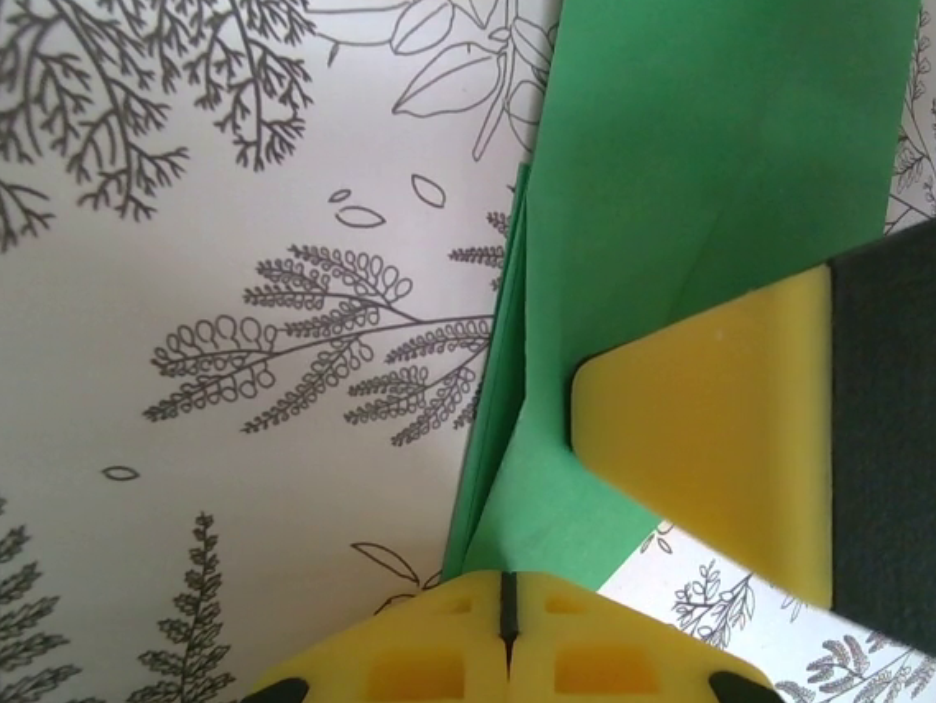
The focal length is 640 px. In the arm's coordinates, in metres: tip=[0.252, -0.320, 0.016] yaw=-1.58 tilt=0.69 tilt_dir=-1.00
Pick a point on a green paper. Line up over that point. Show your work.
Green paper: pixel (704, 170)
Where the gripper would land: (496, 595)
Offset right in the picture ≈ 0.042 m
Offset up in the picture ≈ 0.065 m
Picture right, in the arm's axes = (cos(yaw), sin(yaw)) = (cos(-1.58), sin(-1.58)) = (-0.009, -1.000)
Picture up, in the arm's axes = (-sin(yaw), cos(yaw)) = (1.000, -0.009)
Move = offset right × picture right + offset up × picture up = 0.042 × (-0.009, -1.000) + 0.065 × (1.000, -0.009) = (0.065, -0.043) m
Goal = tip + move = (0.252, -0.320) + (0.065, -0.043) = (0.317, -0.363) m
Distance to move = √(0.065² + (-0.043)²) = 0.078 m
Already lined up (within 0.02 m)? 0.078 ≥ 0.02, so no
